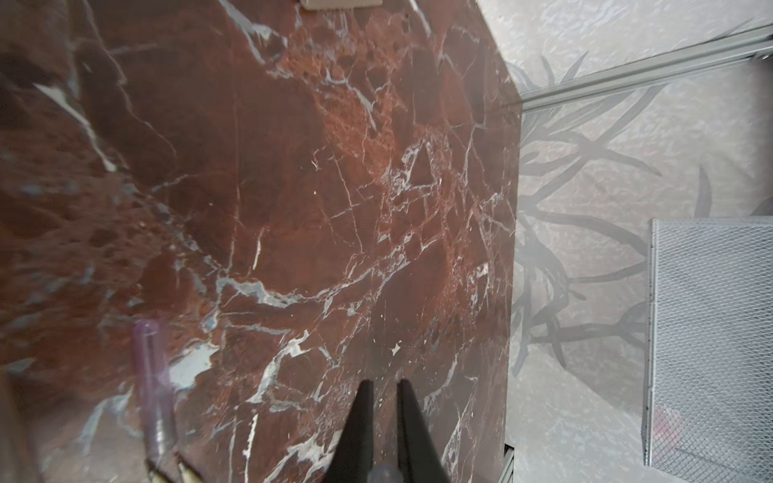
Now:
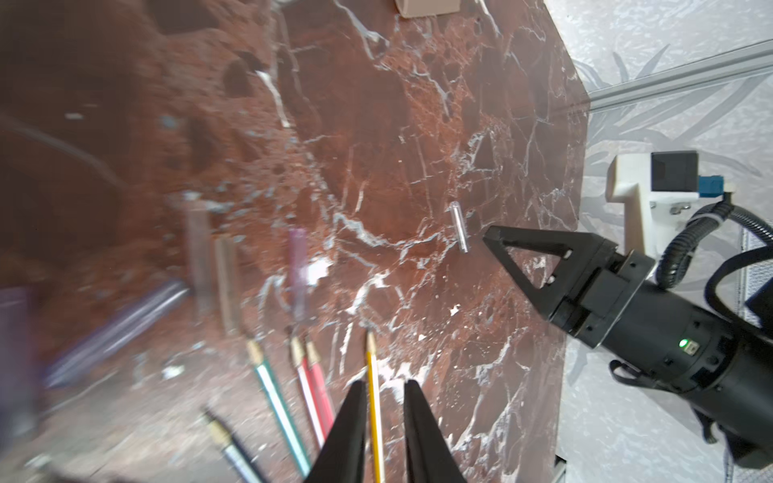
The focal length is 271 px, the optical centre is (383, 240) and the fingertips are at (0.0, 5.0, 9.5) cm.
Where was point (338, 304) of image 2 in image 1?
[234, 398]
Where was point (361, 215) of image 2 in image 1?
[261, 272]
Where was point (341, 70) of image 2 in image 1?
[212, 79]
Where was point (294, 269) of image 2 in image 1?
[147, 378]
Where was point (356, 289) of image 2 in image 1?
[260, 369]
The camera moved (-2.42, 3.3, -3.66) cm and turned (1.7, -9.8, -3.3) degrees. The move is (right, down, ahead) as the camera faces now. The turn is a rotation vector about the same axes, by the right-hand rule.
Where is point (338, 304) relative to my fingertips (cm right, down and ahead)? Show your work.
Same point in image 1: (234, 398)
Lens distortion: small
Corrected for the turn = (234, 398) rotated by (-1.7, 9.8, 3.3) degrees = (280, 389)
Shift in y = 389 - 304 = 85 px
Pixels from centre = 389 - 240 = 149 px
Depth = (focal length * move down - pixels from centre * move ahead) / shift = (271 * 3.3 - 149 * (-3.66)) / 85 = (894.3 - (-545.34)) / 85 = 1439.64 / 85 = 16.9 cm
Right of the camera: about -2.8 cm
Down from the camera: about 3.7 cm
From the fingertips = (right, down, depth) - fingertips = (-2.8, 3.7, 16.9) - (0.0, 5.0, 9.5) = (-2.8, -1.3, 7.4) cm
Between the fingers? no
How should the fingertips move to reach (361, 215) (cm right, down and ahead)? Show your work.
Same point in image 1: (261, 272)
Lens distortion: small
Corrected for the turn = (261, 272) rotated by (-1.7, 9.8, 3.3) degrees = (311, 273)
Shift in y = 273 - 215 = 58 px
Pixels from centre = 273 - 240 = 33 px
Depth = (focal length * move down - pixels from centre * move ahead) / shift = (271 * 3.3 - 33 * (-3.66)) / 58 = (894.3 - (-120.78)) / 58 = 1015.08 / 58 = 17.5 cm
Right of the camera = (x - centre x) * depth / focal length = (361 - 383) * 17.5 / 271 = -1.4 cm
Down from the camera = (y - centre y) * depth / focal length = (215 - 240) * 17.5 / 271 = -1.6 cm
From the fingertips = (right, down, depth) - fingertips = (-1.4, -1.6, 17.5) - (0.0, 5.0, 9.5) = (-1.4, -6.6, 8.0) cm
Between the fingers? no
